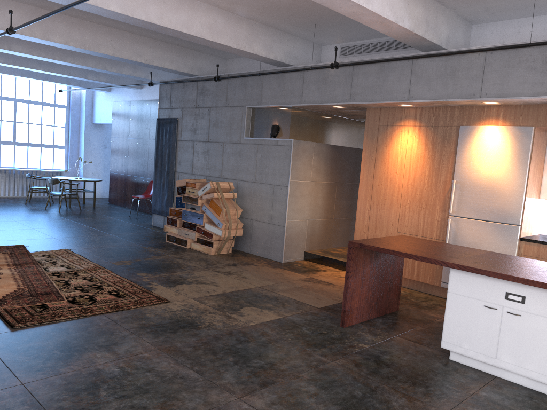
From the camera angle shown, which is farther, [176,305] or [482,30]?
[482,30]

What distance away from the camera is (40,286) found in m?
5.66

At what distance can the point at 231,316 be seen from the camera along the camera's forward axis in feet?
17.2

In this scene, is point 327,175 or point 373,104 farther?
point 327,175

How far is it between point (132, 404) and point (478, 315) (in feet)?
9.82

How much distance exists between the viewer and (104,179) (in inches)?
641

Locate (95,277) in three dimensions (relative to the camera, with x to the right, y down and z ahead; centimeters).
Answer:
(-264, 83, 630)

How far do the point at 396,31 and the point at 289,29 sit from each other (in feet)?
8.60

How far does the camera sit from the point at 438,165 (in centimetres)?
676

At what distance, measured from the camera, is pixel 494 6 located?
20.1ft

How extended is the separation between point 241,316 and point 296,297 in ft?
3.69

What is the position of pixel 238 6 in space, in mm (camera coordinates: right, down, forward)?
(-818, -3085, 6990)

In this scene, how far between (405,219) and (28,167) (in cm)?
1284

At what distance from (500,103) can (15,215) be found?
34.1 feet

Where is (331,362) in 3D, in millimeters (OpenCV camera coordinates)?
(340, 1319, 4244)

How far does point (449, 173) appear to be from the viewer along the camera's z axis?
665 centimetres

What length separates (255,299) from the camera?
19.6 feet

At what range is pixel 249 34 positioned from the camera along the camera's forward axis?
25.0 ft

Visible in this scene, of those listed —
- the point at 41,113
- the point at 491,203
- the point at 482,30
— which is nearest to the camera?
the point at 491,203

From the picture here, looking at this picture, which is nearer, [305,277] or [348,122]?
[305,277]

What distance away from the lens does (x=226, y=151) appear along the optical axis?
9268 millimetres

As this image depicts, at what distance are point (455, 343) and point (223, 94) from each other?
22.0 feet

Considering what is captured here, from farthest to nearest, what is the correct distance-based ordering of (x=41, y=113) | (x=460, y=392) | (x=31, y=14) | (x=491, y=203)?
1. (x=41, y=113)
2. (x=31, y=14)
3. (x=491, y=203)
4. (x=460, y=392)
